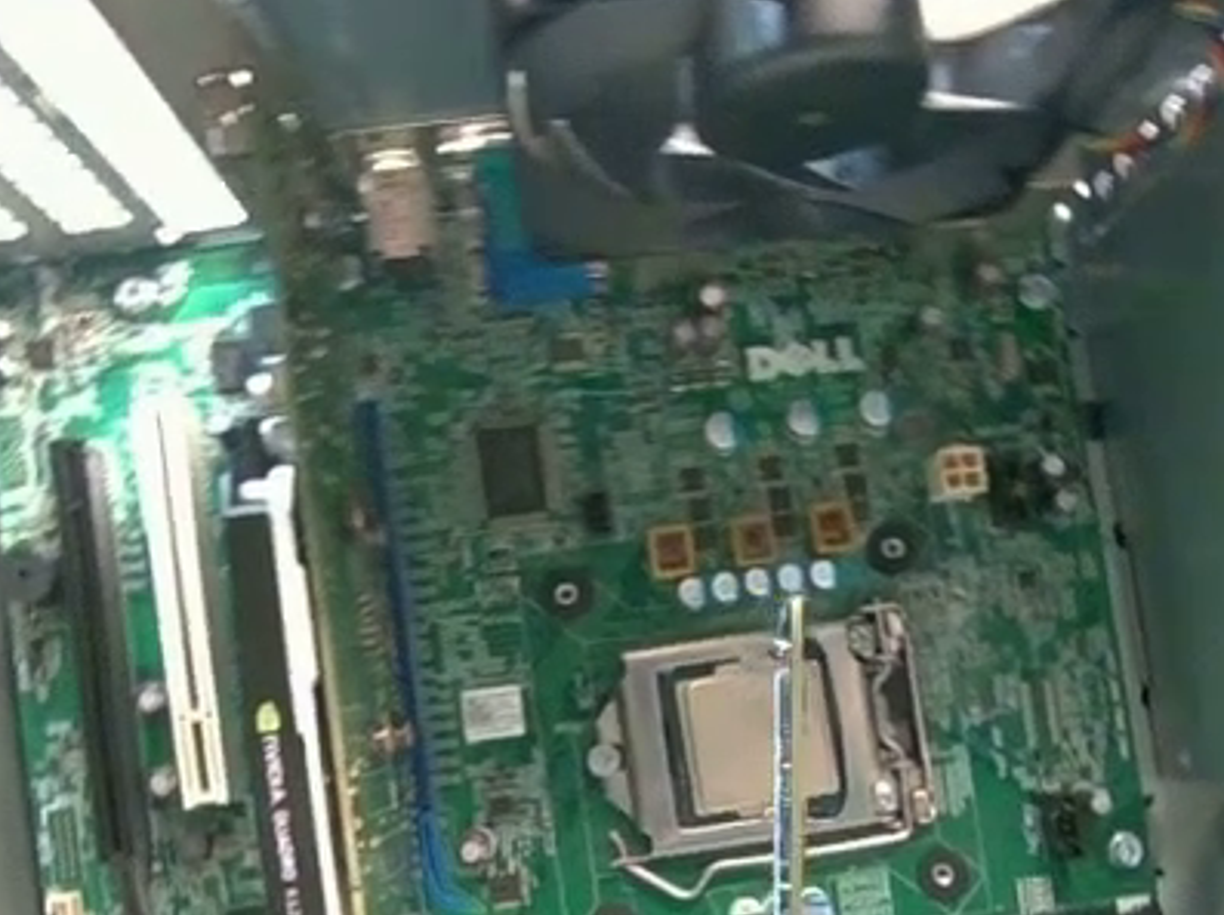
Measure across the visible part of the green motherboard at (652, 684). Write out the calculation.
Physical span ≈ 24.5 cm
Opposite edges: (26, 760), (1115, 629)
Span in the image = √((1115 - 26)² + (760 - 629)²) = 1097 px
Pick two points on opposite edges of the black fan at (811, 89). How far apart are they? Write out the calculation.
Physical span ≈ 9.3 cm
Opposite edges: (510, 95), (1111, 85)
Span in the image = √((1111 - 510)² + (95 - 85)²) = 601 px
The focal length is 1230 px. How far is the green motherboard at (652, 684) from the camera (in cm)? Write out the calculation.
Distance = focal length · physical span / span in the image = 1230 · 24.5 / 1097 = 27.5 cm
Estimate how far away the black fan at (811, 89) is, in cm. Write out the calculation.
Distance = focal length · physical span / span in the image = 1230 · 9.3 / 601 = 19.0 cm
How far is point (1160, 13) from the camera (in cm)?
17.1
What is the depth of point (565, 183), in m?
0.207
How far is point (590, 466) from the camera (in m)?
0.277
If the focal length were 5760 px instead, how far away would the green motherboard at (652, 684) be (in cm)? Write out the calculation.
Distance = focal length · physical span / span in the image = 5760 · 24.5 / 1097 = 128.6 cm
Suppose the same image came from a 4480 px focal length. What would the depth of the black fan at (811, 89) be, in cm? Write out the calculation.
Distance = focal length · physical span / span in the image = 4480 · 9.3 / 601 = 69.3 cm
